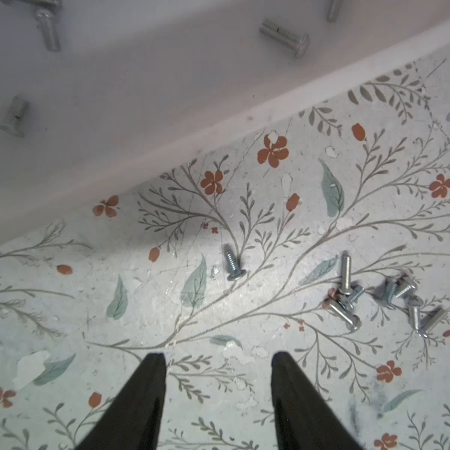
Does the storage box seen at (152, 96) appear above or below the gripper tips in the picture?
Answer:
above
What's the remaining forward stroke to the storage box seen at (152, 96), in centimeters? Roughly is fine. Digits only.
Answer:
7
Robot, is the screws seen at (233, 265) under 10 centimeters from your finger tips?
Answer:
yep
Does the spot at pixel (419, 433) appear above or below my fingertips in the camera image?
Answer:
below
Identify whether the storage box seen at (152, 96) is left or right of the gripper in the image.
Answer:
left
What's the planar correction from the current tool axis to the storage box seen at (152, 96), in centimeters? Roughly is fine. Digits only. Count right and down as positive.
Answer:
-4, -8
